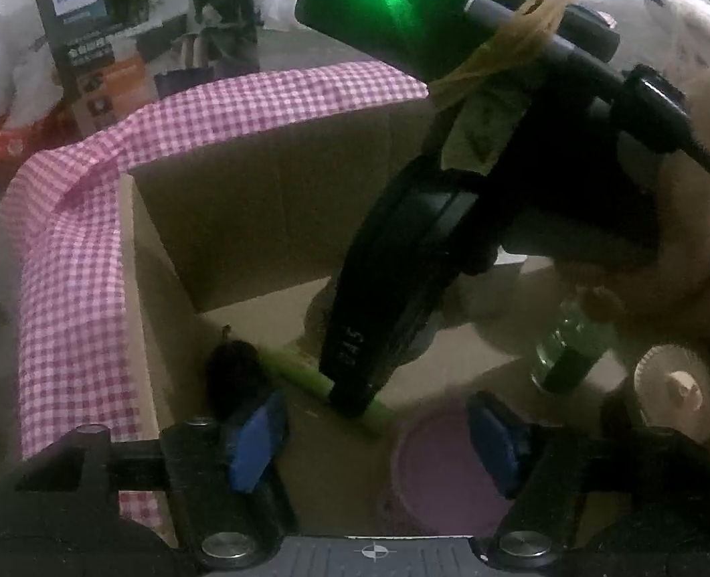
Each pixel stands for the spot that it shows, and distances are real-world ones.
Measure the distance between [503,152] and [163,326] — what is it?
13.9 centimetres

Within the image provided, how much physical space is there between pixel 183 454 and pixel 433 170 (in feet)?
0.293

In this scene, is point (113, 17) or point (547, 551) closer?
point (547, 551)

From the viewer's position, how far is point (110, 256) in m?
0.309

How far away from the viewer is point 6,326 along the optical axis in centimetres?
79.8

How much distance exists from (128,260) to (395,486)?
144mm

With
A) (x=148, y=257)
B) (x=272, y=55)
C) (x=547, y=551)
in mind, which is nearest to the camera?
(x=547, y=551)

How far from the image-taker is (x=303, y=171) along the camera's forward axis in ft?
0.797

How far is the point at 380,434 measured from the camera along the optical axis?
9.73 inches

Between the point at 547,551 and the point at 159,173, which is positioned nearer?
the point at 547,551

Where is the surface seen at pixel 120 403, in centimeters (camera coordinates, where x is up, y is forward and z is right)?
(-6.2, 25.1, -12.7)

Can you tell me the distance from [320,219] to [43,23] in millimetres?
866

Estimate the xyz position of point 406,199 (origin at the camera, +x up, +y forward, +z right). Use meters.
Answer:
(0.023, 0.127, 0.013)

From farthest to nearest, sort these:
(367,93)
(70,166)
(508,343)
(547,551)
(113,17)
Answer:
(113,17), (367,93), (70,166), (508,343), (547,551)

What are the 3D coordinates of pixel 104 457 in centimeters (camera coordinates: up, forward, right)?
(-3.3, 8.7, -4.9)

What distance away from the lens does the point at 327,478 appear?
234 mm

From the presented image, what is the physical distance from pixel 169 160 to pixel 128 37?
869 millimetres

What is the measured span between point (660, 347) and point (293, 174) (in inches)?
8.13

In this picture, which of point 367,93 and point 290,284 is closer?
point 290,284

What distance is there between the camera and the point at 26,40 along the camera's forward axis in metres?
1.244

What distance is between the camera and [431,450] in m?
0.224

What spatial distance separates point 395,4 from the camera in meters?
0.118

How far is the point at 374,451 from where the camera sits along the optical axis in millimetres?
243
